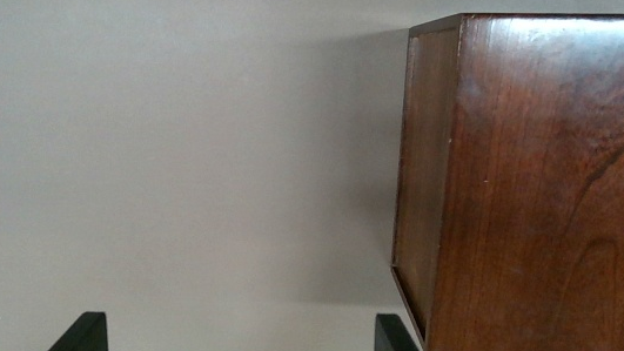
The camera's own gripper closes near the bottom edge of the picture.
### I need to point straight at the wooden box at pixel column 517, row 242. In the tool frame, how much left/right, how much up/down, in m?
right by 0.249 meters and down by 0.036 meters

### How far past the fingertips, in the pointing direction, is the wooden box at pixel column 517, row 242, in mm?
271 millimeters

